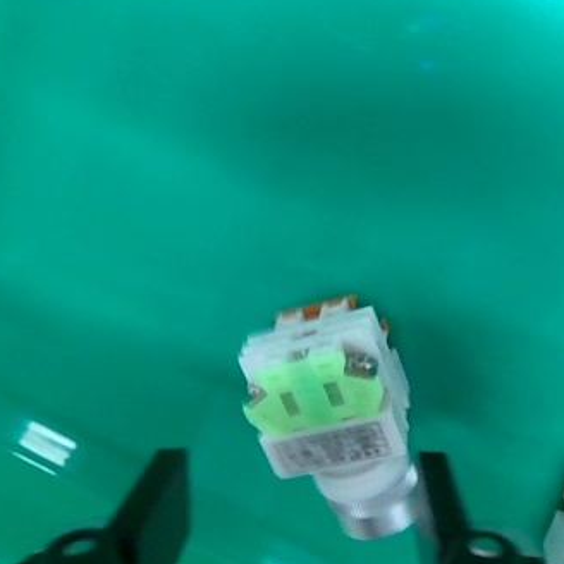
Side offset from my fingertips to the light green block at <322, 418>? Reply in plain English.
0.2 inches to the right to line up with the light green block at <322, 418>.

how far forward along the tool axis is the light green block at <322, 418> relative to the finger tips
Reply in plain English.
Roughly 0.3 inches.

Vertically, in the gripper's view, how far is the light green block at <322, 418> from the jaws' center line? Reply in plain English.
About 0.5 inches up.

